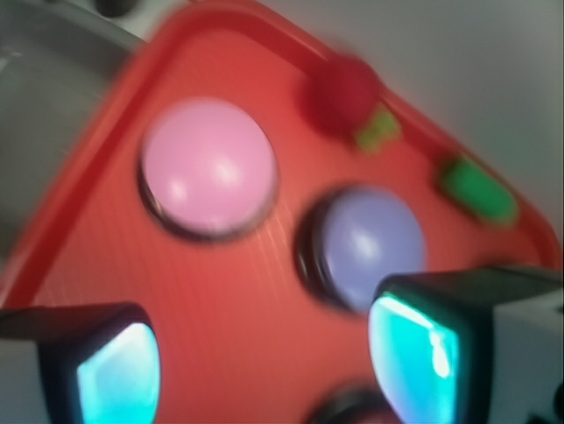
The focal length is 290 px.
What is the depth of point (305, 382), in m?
0.20
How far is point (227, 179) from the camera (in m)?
0.16
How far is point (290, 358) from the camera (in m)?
0.19
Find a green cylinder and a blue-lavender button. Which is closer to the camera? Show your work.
Green cylinder: pixel (477, 189), depth: about 21.3 cm
Blue-lavender button: pixel (371, 243), depth: about 17.5 cm
Depths: 17.5 < 21.3
Answer: blue-lavender button
